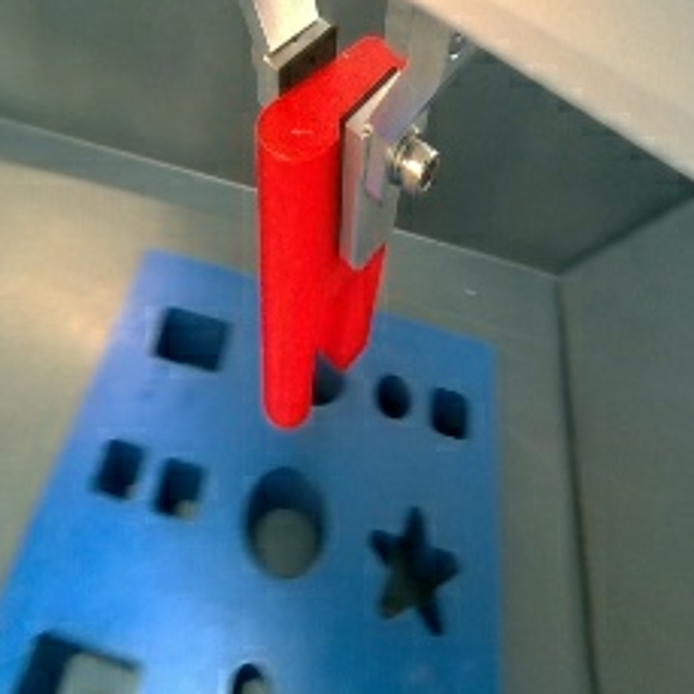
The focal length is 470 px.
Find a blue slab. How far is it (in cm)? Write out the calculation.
Location: (134, 553)
Endpoints: (56, 472), (495, 472)
Apparent size = 495 - 56 = 439 px
Physical size ≈ 23.4 cm
Depth = focal length * physical size / apparent size = 470 * 23.4 / 439 = 25.1 cm
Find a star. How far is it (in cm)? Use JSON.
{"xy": [416, 568], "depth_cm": 25.7}
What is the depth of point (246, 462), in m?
0.253
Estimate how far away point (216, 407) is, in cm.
26.6
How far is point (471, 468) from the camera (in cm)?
26.0
